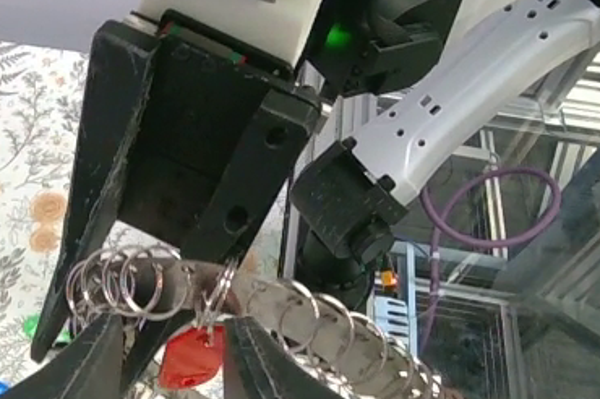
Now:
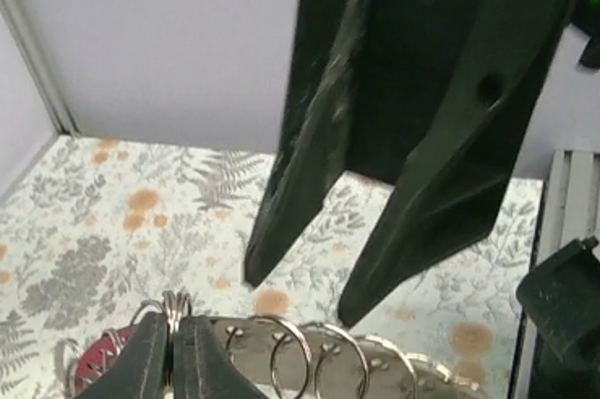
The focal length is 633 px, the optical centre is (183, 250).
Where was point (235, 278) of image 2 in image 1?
[9, 182]
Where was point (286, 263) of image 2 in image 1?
[61, 164]
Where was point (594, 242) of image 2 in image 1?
[352, 142]
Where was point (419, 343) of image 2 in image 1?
hidden
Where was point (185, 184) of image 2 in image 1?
out of view
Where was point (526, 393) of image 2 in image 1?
[291, 279]
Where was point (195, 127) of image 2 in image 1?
out of view
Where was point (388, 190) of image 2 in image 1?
hidden
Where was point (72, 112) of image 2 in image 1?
out of view
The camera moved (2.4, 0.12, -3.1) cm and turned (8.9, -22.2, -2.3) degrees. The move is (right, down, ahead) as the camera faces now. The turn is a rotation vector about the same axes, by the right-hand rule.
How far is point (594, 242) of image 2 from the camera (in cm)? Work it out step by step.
Same point in image 1: (352, 142)
Lens distortion: small
Corrected for the turn = (352, 142) rotated by (-8.9, 22.2, 2.3) degrees = (661, 244)
Parallax in x = 661 − 594 = 67 px
Pixels from centre = 661 − 183 = 478 px
Depth = (focal length × move right − pixels from centre × move ahead) / parallax = (633 × 2.4 − 478 × (-3.1)) / 67 = (1519.2 − (-1481.8)) / 67 = 3001 / 67 = 44.8 cm
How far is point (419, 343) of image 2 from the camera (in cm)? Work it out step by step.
Same point in image 1: hidden, so can't triangulate
Estimated depth ≈ 61.3 cm
